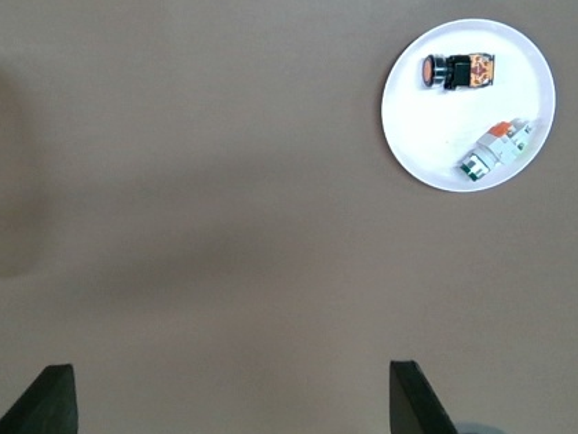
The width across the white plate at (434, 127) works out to 185mm.
